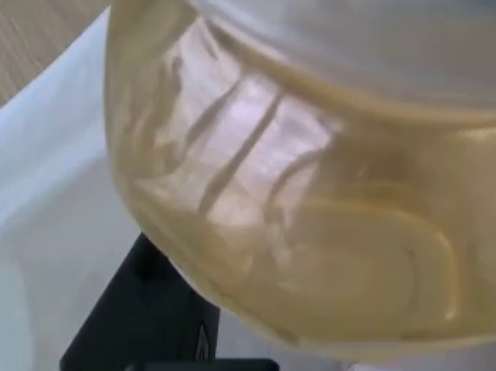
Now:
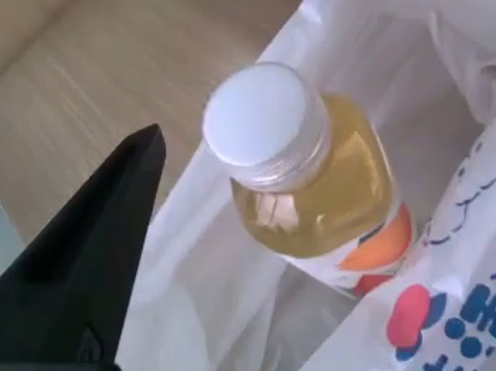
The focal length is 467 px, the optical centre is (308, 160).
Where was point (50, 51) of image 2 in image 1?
out of view
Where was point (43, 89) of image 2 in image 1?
out of view
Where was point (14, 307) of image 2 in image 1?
on the gripper
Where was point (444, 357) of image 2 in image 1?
out of view
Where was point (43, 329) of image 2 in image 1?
on the gripper
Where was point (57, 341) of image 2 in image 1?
on the gripper
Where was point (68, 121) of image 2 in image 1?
out of view
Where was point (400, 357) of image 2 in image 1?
out of view
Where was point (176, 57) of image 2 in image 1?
out of view
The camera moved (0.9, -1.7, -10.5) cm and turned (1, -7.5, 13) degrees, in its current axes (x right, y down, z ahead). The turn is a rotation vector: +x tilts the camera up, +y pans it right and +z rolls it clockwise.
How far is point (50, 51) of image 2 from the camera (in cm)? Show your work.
In image 1: out of view, so can't triangulate
Depth ≈ 52.9 cm
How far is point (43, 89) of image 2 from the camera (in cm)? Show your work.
In image 1: out of view, so can't triangulate
Depth ≈ 50.3 cm
